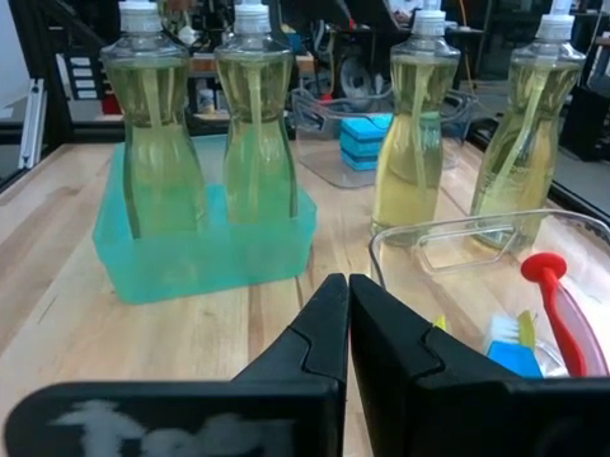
**If you measured from the camera, would the spot at (1, 31) or the spot at (465, 175) be closer?**
The spot at (465, 175), I think.

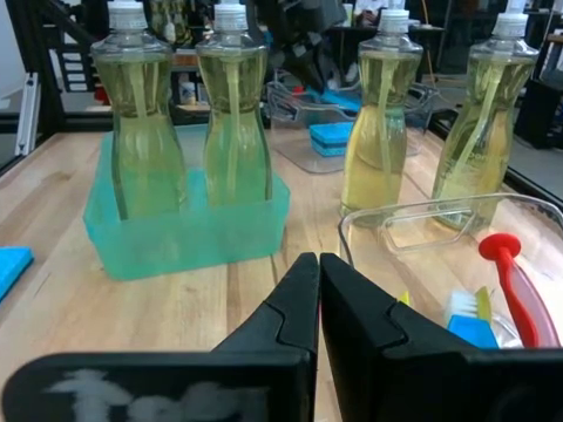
**If you measured from the camera, would the spot at (347, 277) or the spot at (297, 73) be closer?**
The spot at (347, 277), I think.

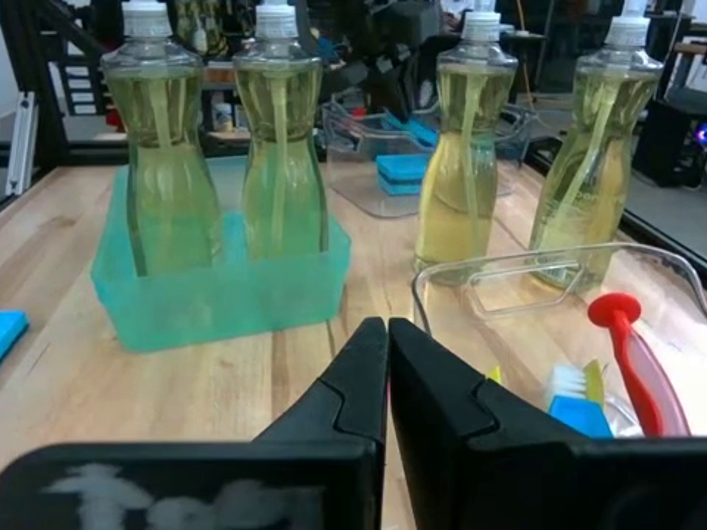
**If you measured from the camera, would the spot at (203, 267) or the spot at (645, 463) be closer?**
The spot at (645, 463), I think.

